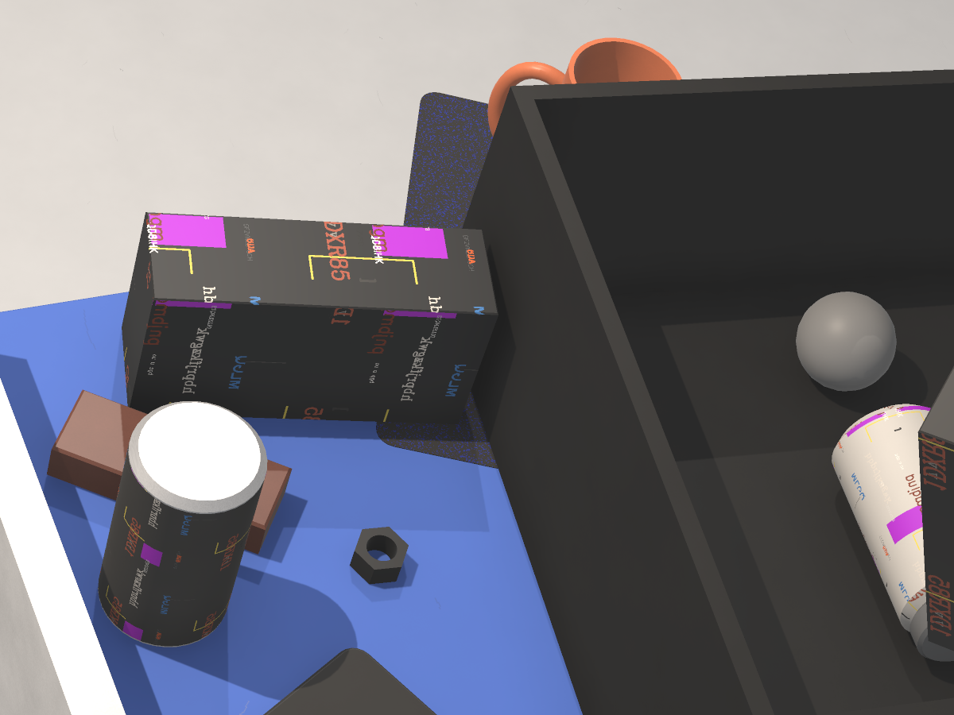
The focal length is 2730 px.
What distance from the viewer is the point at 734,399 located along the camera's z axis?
154.5cm

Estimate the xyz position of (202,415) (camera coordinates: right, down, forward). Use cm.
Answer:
(-13.1, 2.8, 129.7)

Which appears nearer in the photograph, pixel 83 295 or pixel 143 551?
pixel 143 551

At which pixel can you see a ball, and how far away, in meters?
(846, 341), 1.527 meters

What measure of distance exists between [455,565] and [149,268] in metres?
0.223

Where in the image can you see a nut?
(382, 544)

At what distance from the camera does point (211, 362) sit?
1417mm

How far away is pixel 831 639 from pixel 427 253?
29.7cm

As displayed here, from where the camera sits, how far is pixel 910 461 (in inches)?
57.45

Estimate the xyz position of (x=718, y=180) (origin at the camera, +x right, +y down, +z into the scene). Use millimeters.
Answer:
(134, -98, 1516)

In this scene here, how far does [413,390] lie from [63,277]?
0.919 metres

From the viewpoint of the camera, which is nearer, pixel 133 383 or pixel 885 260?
pixel 133 383

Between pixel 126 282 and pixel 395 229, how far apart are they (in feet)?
3.040

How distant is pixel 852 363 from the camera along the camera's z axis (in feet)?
5.017

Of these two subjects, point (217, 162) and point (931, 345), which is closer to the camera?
point (931, 345)

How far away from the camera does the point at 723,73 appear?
8.789 feet

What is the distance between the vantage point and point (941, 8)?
9.257 ft

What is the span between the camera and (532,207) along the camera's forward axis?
4.605 ft

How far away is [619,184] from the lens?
1495mm
